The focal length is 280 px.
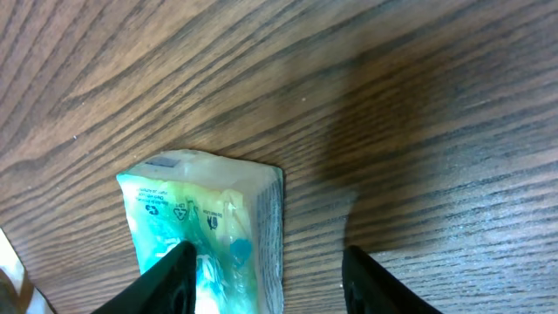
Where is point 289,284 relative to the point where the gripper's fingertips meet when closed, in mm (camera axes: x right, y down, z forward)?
(6, 19, 23)

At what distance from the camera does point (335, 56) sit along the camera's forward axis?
0.264 feet

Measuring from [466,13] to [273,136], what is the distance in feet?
0.201

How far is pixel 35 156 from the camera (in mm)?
142

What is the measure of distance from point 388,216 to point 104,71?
117mm

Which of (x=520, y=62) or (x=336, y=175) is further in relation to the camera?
(x=336, y=175)

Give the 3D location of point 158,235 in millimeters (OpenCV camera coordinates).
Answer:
(-40, 27, 95)

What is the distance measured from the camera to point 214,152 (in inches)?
4.16

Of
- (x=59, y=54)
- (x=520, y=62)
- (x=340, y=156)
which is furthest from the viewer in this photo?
(x=59, y=54)

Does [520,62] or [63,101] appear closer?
[520,62]

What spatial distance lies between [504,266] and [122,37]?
14.8cm

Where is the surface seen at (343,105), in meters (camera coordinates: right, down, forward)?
(0.020, -0.015, 0.085)

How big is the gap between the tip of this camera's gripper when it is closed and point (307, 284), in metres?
0.030

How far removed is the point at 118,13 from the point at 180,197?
0.068 m

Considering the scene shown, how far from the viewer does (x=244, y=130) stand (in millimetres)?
98

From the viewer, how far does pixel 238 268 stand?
0.086m

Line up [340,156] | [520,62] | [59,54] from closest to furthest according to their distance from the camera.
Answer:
[520,62], [340,156], [59,54]

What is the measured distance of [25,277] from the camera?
0.193m

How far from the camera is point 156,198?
0.090m

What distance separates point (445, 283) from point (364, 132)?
0.060m

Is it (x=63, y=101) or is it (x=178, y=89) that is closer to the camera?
(x=178, y=89)

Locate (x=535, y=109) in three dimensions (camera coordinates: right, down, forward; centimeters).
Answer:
(6.5, -1.2, 7.0)

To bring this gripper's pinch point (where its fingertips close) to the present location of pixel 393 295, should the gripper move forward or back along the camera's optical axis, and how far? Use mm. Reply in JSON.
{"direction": "back", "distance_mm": 33}

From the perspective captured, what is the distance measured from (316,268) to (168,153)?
73 mm

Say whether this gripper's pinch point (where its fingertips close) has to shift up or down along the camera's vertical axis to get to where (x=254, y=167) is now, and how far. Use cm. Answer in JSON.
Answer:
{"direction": "up", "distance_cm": 3.1}

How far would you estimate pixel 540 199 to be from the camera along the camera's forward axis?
77 mm

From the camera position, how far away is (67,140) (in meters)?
0.130
